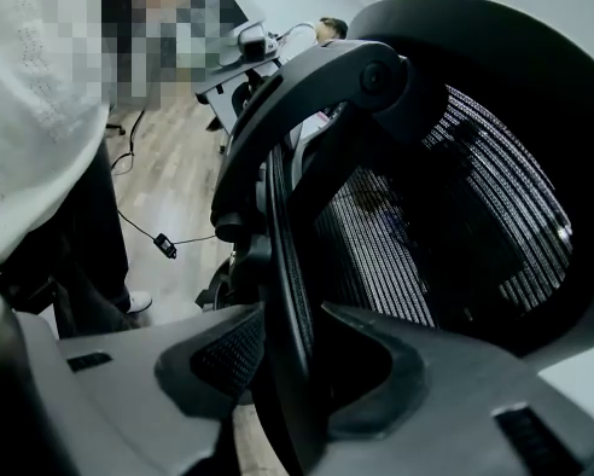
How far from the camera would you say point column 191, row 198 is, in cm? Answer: 109.8 cm.
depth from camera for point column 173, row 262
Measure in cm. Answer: 86.7 cm.
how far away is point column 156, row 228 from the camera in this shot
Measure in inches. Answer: 34.8 in.
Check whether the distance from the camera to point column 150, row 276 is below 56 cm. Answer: No.
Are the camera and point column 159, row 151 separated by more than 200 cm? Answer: No.
